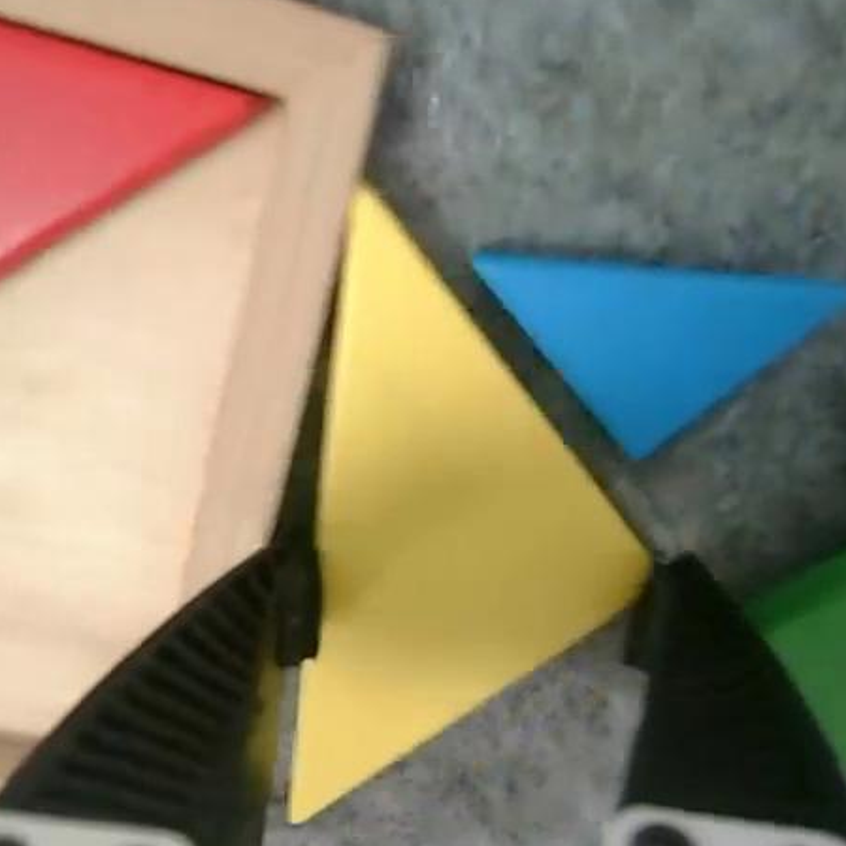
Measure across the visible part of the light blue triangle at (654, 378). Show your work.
Real span: about 2.4 cm
Edges: (648, 454), (664, 266)
Span in pixels = sqrt((664 - 648)^2 + (454 - 266)^2) = 189 px
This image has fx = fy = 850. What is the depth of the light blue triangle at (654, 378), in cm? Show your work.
Distance = focal length * real span / span in pixels = 850 * 2.4 / 189 = 10.8 cm
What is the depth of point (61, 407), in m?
0.116
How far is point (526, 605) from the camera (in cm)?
11.7
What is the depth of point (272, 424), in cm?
11.2
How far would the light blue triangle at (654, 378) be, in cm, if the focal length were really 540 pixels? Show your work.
Distance = focal length * real span / span in pixels = 540 * 2.4 / 189 = 6.9 cm
